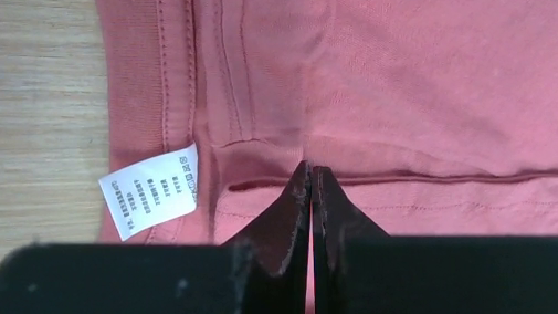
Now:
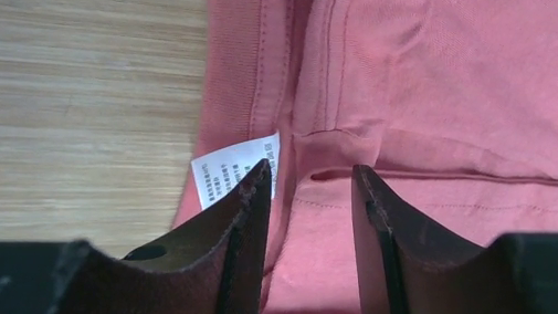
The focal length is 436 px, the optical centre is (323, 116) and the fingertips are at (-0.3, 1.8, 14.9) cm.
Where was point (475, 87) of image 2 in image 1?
[395, 92]
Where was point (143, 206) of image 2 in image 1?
[62, 221]
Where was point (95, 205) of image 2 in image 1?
[12, 222]
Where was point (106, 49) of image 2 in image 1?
out of view
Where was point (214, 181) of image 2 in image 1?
[128, 197]
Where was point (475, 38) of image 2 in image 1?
[391, 42]
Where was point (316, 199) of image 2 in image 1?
[239, 210]
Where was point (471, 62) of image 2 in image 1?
[387, 67]
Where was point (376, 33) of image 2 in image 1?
[278, 44]
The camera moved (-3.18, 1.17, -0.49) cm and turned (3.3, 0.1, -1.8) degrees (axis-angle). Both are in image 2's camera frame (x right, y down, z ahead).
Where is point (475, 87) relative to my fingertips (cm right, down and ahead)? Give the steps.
In image 1: (395, 92)
Lens distortion: small
Without the rotation = (395, 92) rotated by (-3.3, -0.1, 1.8) degrees = (394, 119)
Parallax in x = 394 - 475 = -81 px
Pixels from centre = 394 - 323 = 71 px
Depth = (focal length * move right - pixels from centre * move ahead) / parallax = (436 * (-3.18) - 71 * (-0.49)) / (-81) = (-1386.48 - (-34.79)) / (-81) = -1351.69 / (-81) = 16.7 cm
Right of the camera = (x - centre x) * depth / focal length = (475 - 323) * 16.7 / 436 = 5.8 cm
Down from the camera = (y - centre y) * depth / focal length = (87 - 116) * 16.7 / 436 = -1.1 cm
Offset = (right, down, depth) - fingertips = (5.8, -1.1, 16.7) - (-0.3, 1.8, 14.9) = (6.1, -2.9, 1.8) cm
If I closed now, would that point be between the fingertips? no
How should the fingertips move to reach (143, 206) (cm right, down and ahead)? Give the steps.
In image 1: (62, 221)
Lens distortion: small
Without the rotation = (62, 221) rotated by (-3.3, -0.1, 1.8) degrees = (53, 240)
Parallax in x = 53 - 143 = -90 px
Pixels from centre = 53 - 323 = -270 px
Depth = (focal length * move right - pixels from centre * move ahead) / parallax = (436 * (-3.18) - (-270) * (-0.49)) / (-90) = (-1386.48 - 132.3) / (-90) = -1518.78 / (-90) = 16.9 cm
Right of the camera = (x - centre x) * depth / focal length = (143 - 323) * 16.9 / 436 = -7.0 cm
Down from the camera = (y - centre y) * depth / focal length = (206 - 116) * 16.9 / 436 = 3.5 cm
Offset = (right, down, depth) - fingertips = (-7.0, 3.5, 16.9) - (-0.3, 1.8, 14.9) = (-6.7, 1.7, 2.0) cm
If I closed now, would that point be between the fingertips? no
